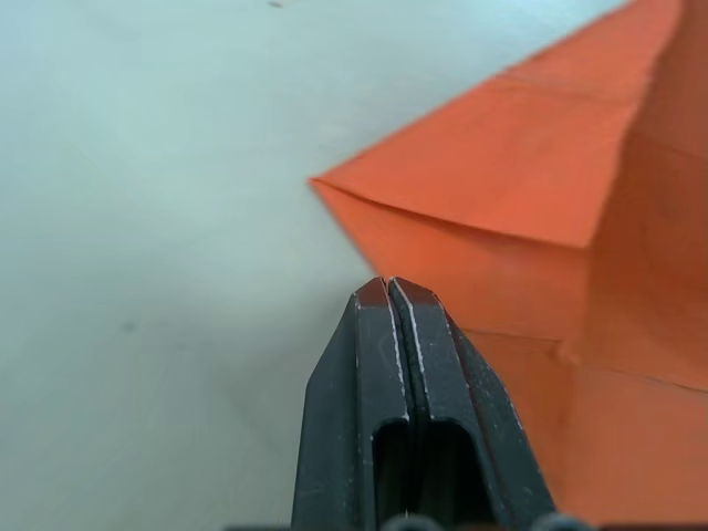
- Depth check: which is nearer the camera, pixel <364, 387> or pixel <250, 403>?
(A) pixel <250, 403>
(B) pixel <364, 387>
- B
- Range to pixel <427, 433>?
(A) 46.4 cm
(B) 11.7 cm
(C) 23.3 cm
(D) 5.9 cm
- D
- What's the depth to pixel <443, 330>?
(A) 7.1 cm
(B) 3.3 cm
- A
- Judge whether pixel <444, 419> lies more than 2.7 cm away from the camera.
(A) Yes
(B) No
- A
